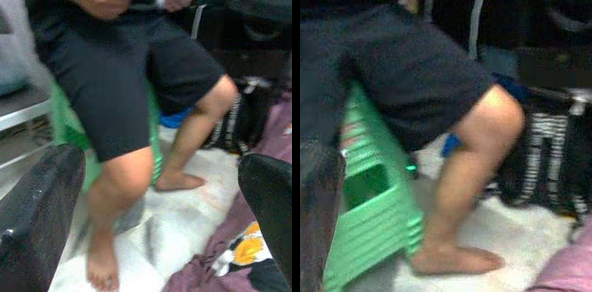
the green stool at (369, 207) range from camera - 34.2 inches
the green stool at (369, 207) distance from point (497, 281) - 15.6 inches
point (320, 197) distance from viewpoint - 3.2 inches
